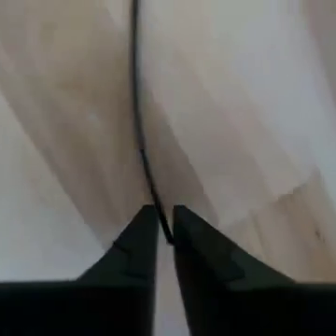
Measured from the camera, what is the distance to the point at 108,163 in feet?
0.324

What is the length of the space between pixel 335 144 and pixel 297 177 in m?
0.017

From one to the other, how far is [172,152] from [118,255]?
4.4cm

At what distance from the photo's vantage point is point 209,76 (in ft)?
0.318

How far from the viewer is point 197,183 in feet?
0.343

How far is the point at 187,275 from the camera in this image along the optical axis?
0.263 ft

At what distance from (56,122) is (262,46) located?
6.9cm

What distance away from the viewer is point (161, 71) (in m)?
0.094

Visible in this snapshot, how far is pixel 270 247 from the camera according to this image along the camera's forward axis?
11.4 centimetres

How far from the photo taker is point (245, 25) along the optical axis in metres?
0.095

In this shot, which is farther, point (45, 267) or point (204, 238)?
point (45, 267)

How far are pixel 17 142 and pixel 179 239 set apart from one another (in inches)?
2.32

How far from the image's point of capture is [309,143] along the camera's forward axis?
10.7 cm

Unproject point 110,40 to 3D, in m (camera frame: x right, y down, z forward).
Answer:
(-0.017, -0.039, 0.090)

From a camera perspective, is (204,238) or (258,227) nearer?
(204,238)

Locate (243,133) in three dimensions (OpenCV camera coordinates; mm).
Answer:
(25, -12, 103)
